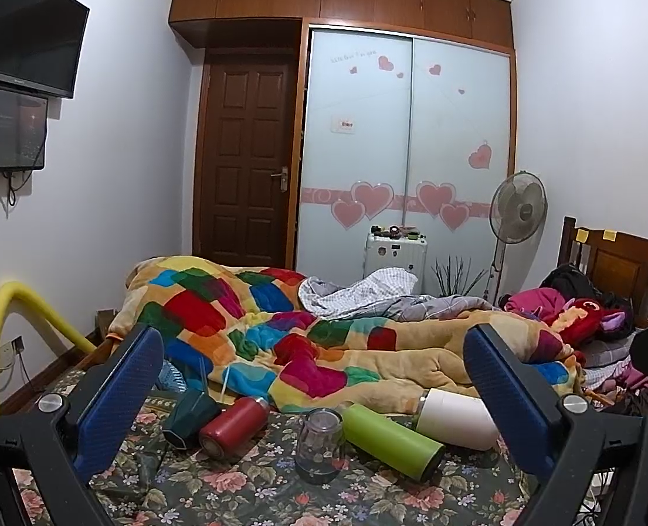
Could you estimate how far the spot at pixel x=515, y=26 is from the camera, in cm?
roughly 201.0 cm
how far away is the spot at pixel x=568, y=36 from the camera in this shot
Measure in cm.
roughly 141.9 cm
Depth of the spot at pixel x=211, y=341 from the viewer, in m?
roughly 0.892 m
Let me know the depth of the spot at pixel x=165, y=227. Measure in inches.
roughly 105.3 in
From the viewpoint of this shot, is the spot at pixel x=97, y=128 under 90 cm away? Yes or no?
no
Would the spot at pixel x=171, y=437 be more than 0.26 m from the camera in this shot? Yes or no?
yes
